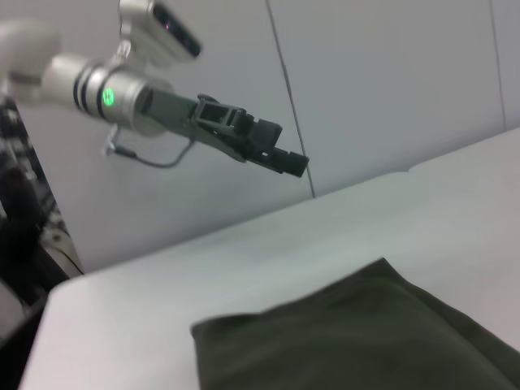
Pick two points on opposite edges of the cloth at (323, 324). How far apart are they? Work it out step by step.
True span ≈ 28.2 cm
Opposite edges: (196, 324), (478, 324)
Span in pixels = 478 − 196 = 282 px
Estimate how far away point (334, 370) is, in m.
0.398
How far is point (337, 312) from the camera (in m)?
0.466
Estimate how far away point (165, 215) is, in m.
0.818
